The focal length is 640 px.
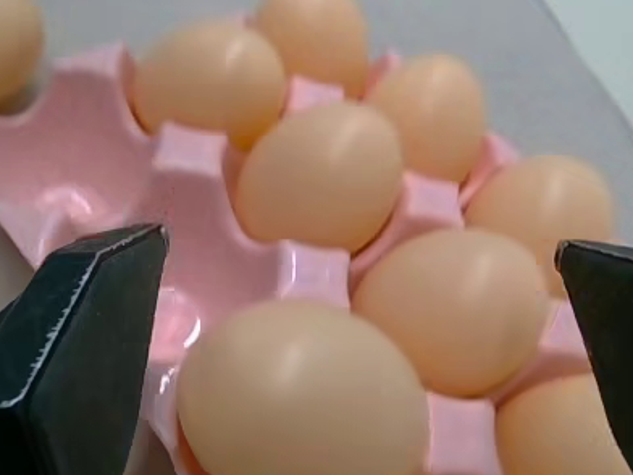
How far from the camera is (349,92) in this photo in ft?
0.68

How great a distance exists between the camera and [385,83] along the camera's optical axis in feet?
0.63

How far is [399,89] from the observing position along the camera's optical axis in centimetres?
18.8

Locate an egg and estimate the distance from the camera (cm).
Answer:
(301,398), 11.0 cm

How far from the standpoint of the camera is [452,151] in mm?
188

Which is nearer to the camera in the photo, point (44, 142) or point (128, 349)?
point (128, 349)

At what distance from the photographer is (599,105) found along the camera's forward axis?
0.974 ft

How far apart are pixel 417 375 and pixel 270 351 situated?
3.9 centimetres

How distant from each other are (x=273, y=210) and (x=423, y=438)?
0.06 metres

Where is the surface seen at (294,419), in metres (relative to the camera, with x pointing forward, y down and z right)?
(0.108, 0.030, -0.004)

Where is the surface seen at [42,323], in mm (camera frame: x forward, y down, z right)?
(65, 9, -28)

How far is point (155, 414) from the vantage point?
11.8 cm

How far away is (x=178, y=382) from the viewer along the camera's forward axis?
122mm

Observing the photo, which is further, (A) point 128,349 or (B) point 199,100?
(B) point 199,100

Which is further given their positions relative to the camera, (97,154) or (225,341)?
(97,154)

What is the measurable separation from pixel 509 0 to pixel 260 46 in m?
0.22

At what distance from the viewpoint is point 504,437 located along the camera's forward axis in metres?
0.14

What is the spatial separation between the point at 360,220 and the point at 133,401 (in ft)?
0.27
